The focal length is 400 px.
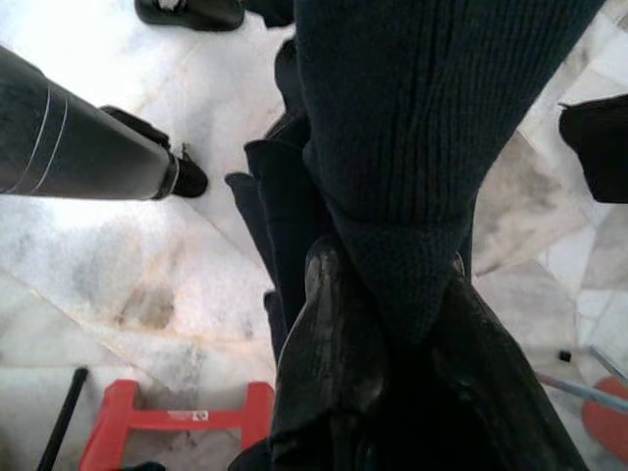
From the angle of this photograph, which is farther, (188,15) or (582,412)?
(582,412)

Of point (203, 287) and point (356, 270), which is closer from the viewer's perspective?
point (356, 270)

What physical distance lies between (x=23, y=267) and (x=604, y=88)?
1268 mm

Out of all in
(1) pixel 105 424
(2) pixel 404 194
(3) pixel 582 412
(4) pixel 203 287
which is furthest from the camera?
(3) pixel 582 412

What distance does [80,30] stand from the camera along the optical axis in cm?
66.8

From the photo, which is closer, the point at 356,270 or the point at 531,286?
the point at 356,270

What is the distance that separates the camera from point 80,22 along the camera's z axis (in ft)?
2.187

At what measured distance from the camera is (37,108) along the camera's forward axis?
0.211 meters

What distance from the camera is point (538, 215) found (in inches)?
35.87

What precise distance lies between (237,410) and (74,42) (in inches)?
29.79

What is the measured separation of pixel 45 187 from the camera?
0.811 ft

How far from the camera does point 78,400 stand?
74.4 cm

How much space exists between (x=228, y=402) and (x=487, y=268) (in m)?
0.637

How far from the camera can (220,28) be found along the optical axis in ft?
2.314

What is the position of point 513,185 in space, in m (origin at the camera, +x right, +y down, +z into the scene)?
(0.447, -0.100, 0.890)

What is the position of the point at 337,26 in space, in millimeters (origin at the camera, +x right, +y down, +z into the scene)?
(3, -29, 56)

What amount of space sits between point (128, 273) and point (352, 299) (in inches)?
30.02

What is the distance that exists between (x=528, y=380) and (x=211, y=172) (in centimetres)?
73.9

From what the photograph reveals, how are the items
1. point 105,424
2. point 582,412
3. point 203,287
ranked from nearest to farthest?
point 105,424 < point 203,287 < point 582,412

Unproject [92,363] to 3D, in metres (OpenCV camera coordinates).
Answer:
(-0.418, 0.251, 0.741)

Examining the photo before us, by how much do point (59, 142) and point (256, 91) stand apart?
0.563 meters

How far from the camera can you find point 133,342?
753 mm

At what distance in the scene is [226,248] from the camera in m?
0.774
